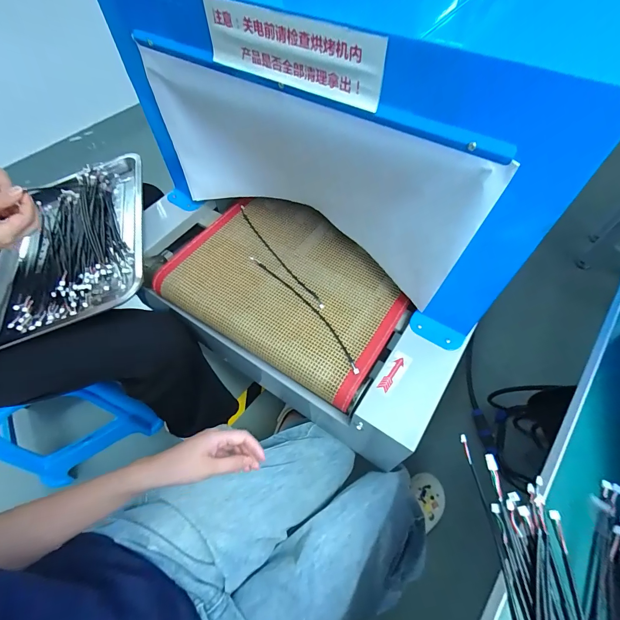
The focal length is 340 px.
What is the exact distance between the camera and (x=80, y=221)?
2.162 ft

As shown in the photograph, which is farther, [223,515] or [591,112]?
[223,515]

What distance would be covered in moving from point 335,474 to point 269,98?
21.55 inches

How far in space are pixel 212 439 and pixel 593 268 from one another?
1.079 metres

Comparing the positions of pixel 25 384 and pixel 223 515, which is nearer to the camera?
pixel 223 515

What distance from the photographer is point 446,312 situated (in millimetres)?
474

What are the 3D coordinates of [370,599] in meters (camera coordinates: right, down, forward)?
(0.079, 0.378, 0.443)

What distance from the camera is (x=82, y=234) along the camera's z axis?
0.635 m

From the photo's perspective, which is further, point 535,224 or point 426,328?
point 426,328

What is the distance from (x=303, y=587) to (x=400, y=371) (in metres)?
0.291

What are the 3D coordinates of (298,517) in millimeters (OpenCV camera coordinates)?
(-18, 306, 499)

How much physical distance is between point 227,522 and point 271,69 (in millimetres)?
562

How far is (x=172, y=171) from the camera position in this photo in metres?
0.698

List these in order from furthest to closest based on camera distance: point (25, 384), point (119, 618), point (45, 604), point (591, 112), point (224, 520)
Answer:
point (25, 384) → point (224, 520) → point (119, 618) → point (45, 604) → point (591, 112)

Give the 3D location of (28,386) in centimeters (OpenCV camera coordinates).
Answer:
(-49.7, 13.5, 59.7)

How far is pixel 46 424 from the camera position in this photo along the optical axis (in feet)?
3.404

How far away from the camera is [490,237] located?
1.179 feet

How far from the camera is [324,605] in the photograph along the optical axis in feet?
1.344

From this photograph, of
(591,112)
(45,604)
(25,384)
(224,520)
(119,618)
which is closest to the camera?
(591,112)

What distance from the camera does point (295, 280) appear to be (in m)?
0.582

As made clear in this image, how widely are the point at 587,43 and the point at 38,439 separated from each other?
68.76 inches

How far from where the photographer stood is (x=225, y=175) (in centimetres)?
61.6

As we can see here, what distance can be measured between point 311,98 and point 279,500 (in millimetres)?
528
